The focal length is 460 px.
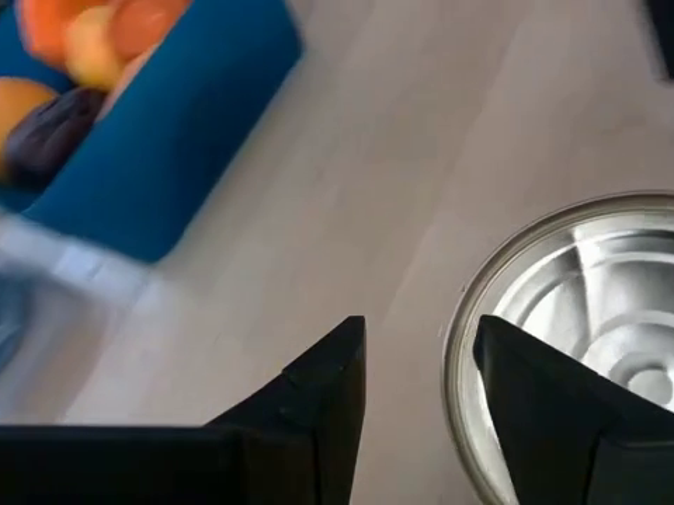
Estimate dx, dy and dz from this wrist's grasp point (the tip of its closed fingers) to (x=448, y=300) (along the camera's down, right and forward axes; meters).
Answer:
(-0.002, 0.021, 0.056)

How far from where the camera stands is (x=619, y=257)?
13.2cm

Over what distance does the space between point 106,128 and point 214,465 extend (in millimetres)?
202

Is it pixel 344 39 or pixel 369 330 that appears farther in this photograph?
pixel 344 39

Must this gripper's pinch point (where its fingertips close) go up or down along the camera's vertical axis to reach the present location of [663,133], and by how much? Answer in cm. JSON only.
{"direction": "up", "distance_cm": 6.4}

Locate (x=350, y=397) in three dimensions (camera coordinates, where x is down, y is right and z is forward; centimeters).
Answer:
(2.5, 0.2, 7.9)

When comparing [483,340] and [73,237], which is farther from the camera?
[73,237]

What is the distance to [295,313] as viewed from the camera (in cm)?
18.9

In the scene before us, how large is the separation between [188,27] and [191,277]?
11.6 cm

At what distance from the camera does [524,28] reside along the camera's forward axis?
0.206 meters

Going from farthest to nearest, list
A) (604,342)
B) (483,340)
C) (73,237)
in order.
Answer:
(73,237), (604,342), (483,340)

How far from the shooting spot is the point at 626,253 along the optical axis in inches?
5.18

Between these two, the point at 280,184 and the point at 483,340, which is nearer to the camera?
the point at 483,340

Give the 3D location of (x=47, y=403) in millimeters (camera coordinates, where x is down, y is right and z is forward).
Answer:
(71, -135, 224)

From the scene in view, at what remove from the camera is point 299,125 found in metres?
0.238

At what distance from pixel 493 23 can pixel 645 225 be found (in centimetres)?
13.7

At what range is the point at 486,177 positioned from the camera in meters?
0.180

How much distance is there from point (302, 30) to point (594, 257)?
22.0cm

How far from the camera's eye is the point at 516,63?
19.9cm

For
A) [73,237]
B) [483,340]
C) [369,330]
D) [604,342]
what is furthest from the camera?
[73,237]

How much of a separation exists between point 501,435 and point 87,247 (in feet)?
0.827

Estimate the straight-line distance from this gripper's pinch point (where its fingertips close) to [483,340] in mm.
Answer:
15

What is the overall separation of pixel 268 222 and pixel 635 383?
160 millimetres

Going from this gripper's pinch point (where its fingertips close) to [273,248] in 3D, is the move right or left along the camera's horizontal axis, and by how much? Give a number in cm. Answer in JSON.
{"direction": "left", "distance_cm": 4.9}

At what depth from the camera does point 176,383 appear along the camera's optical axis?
0.650 ft

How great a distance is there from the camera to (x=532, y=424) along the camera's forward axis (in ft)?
0.248

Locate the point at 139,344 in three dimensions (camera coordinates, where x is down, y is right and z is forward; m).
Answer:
(0.042, -0.090, 0.217)
